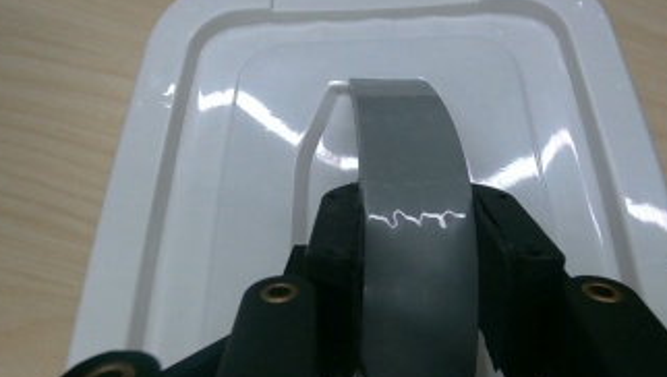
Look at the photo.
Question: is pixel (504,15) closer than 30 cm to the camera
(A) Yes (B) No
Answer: A

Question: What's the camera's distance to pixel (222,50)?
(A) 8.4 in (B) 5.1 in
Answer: A

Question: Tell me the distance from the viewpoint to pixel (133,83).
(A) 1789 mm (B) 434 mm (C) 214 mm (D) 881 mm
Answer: C

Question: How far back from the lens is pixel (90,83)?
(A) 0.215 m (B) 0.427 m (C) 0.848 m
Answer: A

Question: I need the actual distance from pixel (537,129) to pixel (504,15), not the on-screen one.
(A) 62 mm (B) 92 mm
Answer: A

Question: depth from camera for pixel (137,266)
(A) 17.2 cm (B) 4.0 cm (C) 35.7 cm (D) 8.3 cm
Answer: A

